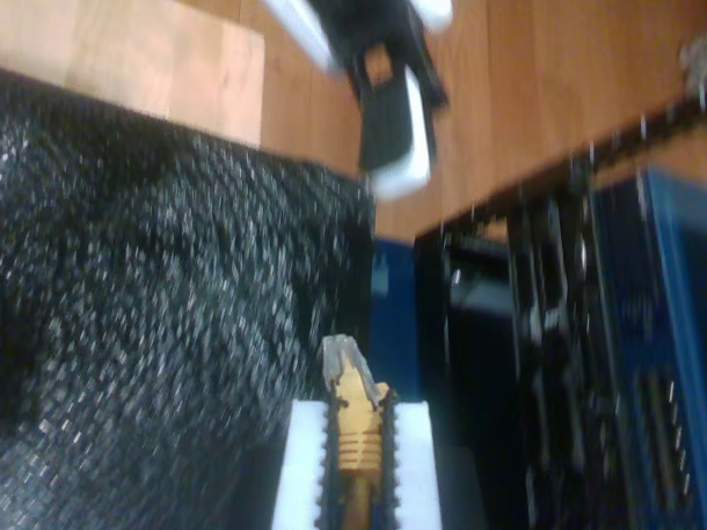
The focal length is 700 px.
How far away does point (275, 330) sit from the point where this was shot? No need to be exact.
I'd estimate 53 cm.
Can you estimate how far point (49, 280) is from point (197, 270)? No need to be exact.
I'd say 10 cm.
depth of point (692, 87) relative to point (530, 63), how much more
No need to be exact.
Looks like 36 cm.
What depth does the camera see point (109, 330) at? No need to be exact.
Approximately 47 cm.
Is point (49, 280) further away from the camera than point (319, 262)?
Nope.
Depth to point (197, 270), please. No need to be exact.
Looks like 51 cm.
